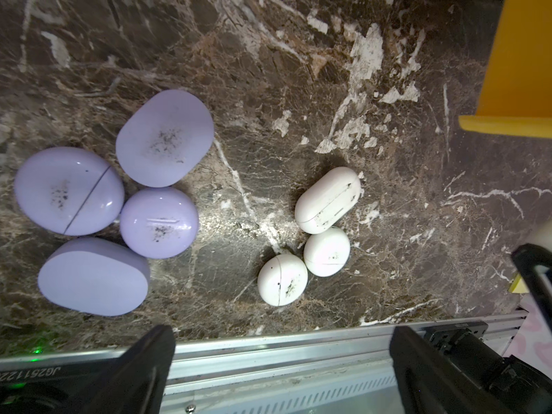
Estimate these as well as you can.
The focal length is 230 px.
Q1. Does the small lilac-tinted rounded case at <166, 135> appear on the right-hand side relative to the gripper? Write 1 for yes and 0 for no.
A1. 0

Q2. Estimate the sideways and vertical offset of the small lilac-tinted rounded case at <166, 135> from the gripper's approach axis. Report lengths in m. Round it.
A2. 0.07 left; 0.06 up

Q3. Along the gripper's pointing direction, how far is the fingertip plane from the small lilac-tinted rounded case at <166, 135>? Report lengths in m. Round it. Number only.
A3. 0.07

